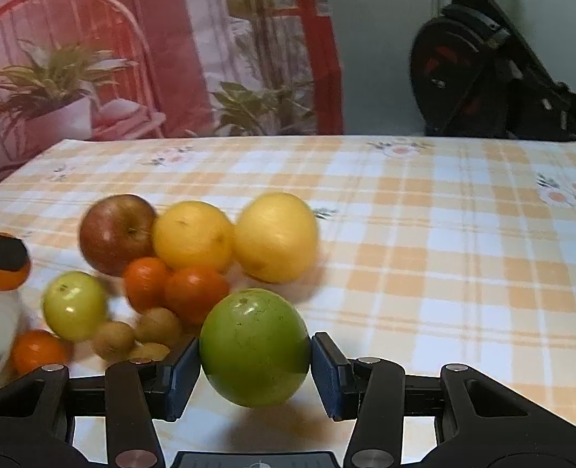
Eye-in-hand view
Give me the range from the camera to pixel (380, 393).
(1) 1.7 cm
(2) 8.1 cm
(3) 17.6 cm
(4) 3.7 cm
2
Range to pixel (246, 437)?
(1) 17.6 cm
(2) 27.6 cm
1
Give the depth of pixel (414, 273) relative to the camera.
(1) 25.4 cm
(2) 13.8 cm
1
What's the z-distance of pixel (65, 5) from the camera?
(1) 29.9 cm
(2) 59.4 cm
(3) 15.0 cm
2
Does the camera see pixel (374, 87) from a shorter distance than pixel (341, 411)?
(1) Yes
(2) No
2
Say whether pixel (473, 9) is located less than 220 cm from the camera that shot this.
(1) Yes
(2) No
1
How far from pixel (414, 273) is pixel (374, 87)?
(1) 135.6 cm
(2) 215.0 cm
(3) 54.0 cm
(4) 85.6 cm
1
